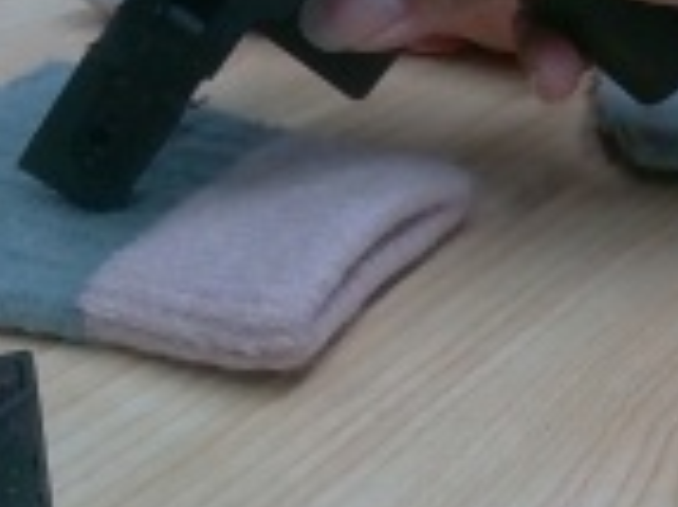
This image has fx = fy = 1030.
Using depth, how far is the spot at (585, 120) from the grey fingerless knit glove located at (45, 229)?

15.1 centimetres.

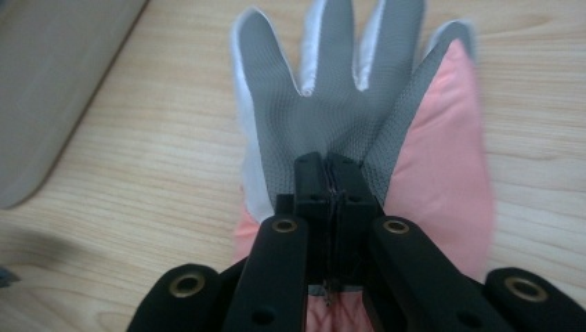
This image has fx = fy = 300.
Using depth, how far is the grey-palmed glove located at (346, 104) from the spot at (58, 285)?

19.1 centimetres.

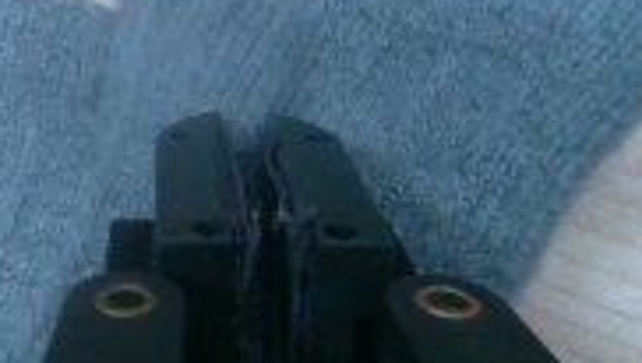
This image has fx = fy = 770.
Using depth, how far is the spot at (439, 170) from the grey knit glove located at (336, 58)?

1.9 centimetres.

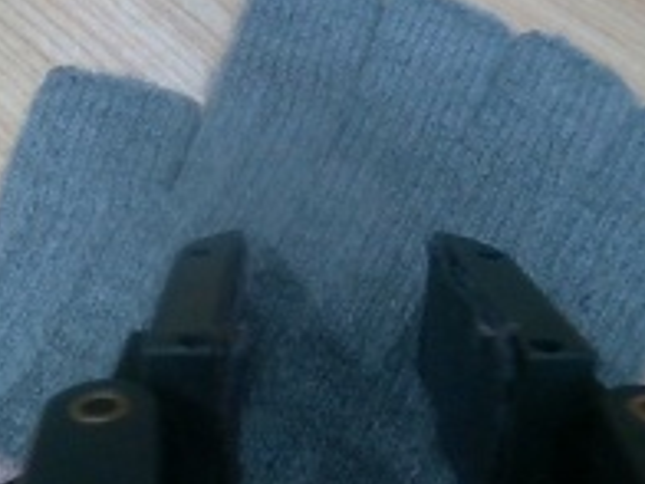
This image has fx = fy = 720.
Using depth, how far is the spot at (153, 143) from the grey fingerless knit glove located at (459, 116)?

4.8 centimetres.

